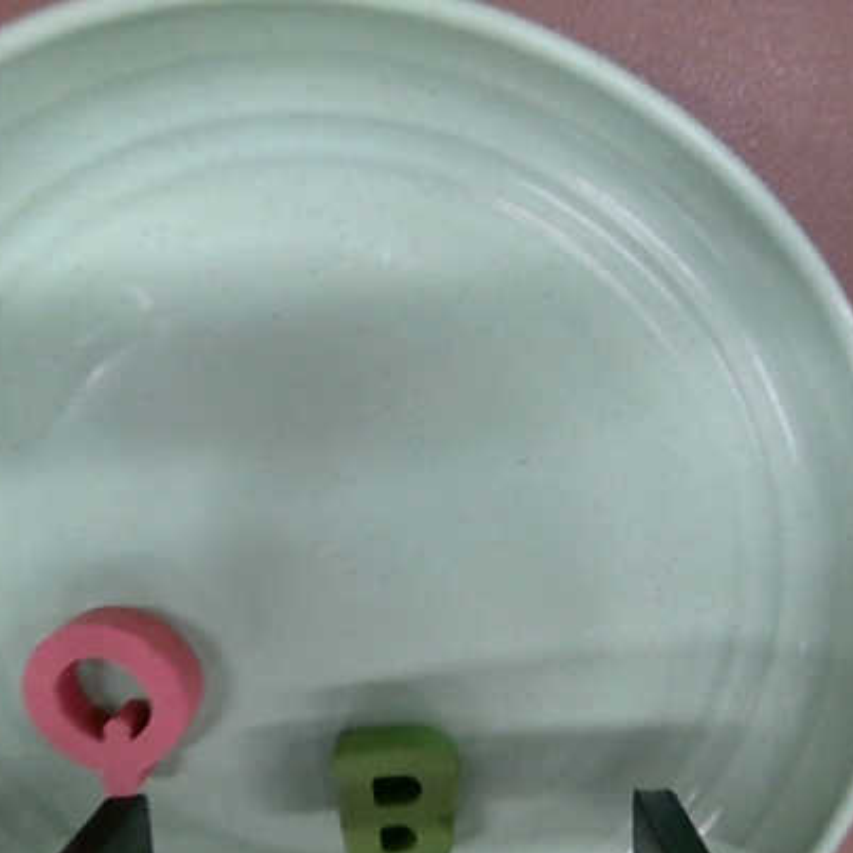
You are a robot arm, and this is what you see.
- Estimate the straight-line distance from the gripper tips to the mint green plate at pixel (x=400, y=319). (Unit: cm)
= 9.5
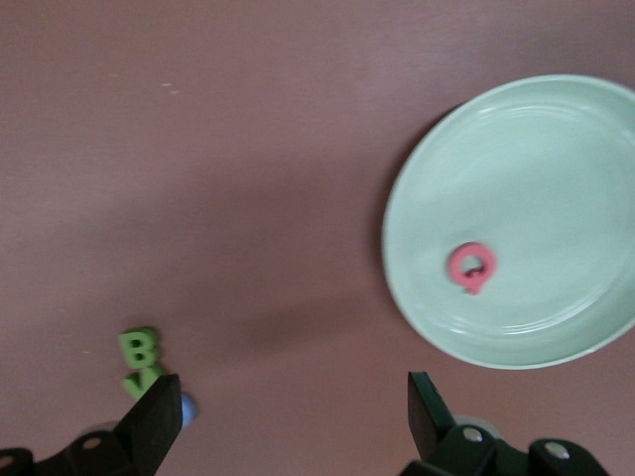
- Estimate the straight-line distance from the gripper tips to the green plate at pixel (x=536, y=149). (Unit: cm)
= 21.9
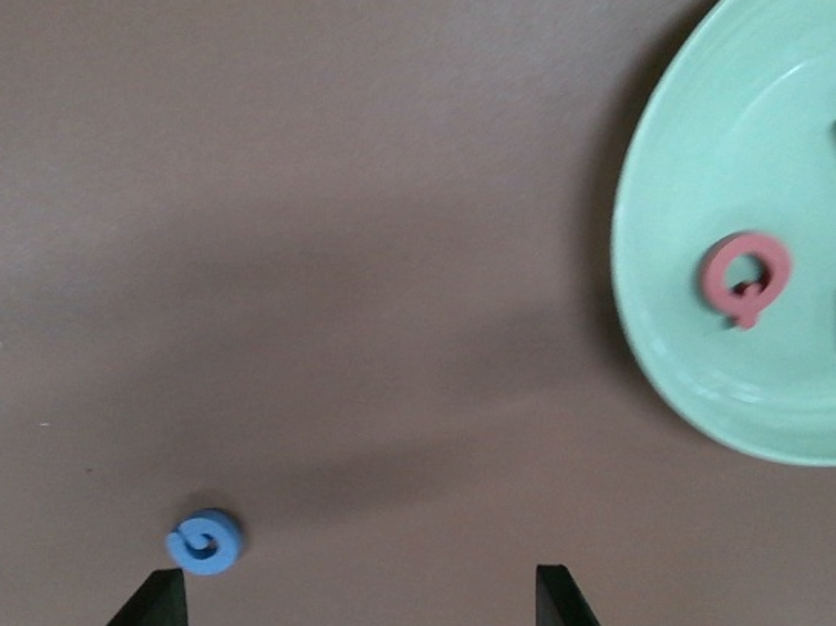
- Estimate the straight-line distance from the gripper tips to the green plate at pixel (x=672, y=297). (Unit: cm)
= 16.4
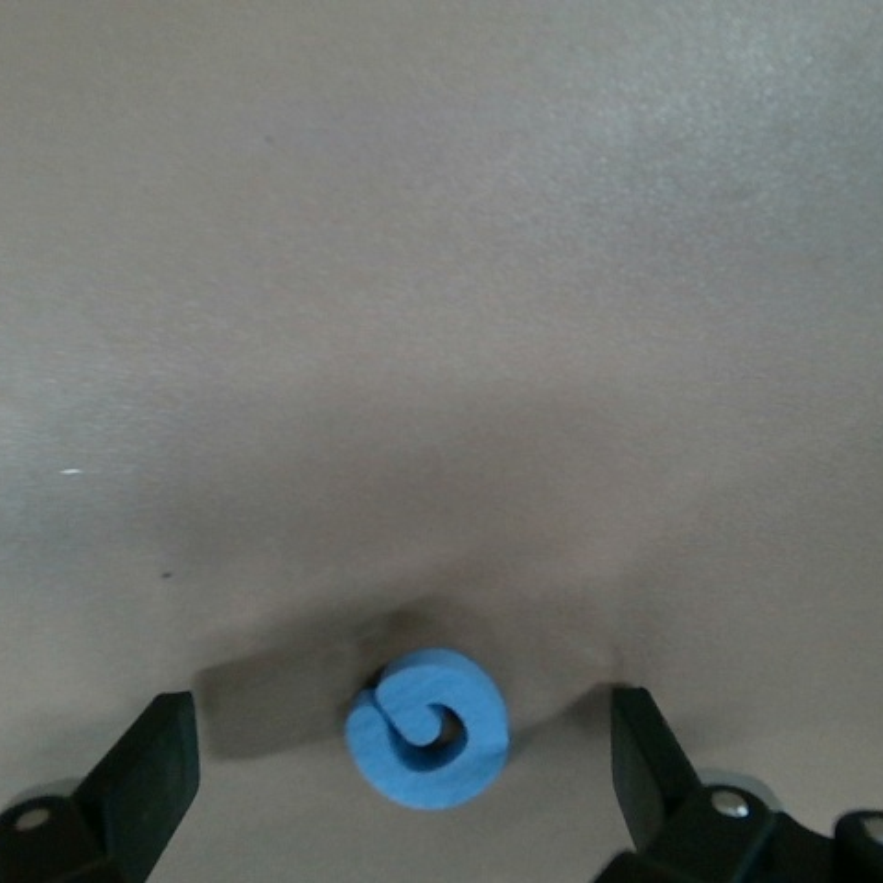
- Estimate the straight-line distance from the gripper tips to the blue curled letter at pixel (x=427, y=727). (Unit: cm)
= 2.0
